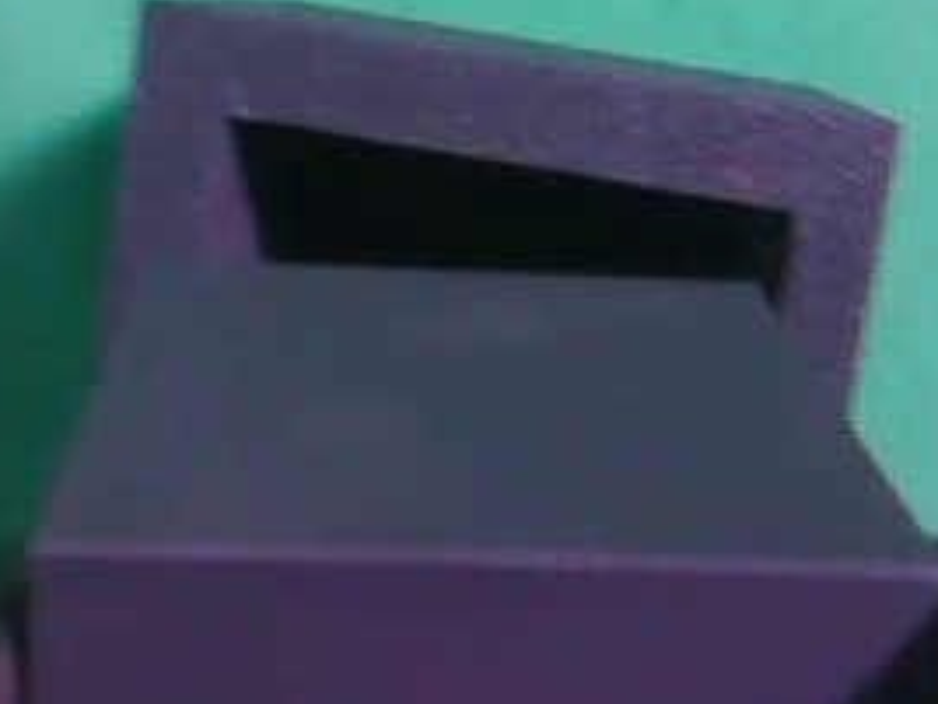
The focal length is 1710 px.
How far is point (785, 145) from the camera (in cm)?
17.5
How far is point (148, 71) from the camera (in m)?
0.181
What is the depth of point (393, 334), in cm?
14.1
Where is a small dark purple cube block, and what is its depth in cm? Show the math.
Position in the image: (484, 614)
Opposite edges: (33, 674), (918, 674)
Apparent size = 918 - 33 = 885 px
Real size ≈ 5.4 cm
Depth = focal length · real size / apparent size = 1710 · 5.4 / 885 = 10.4 cm
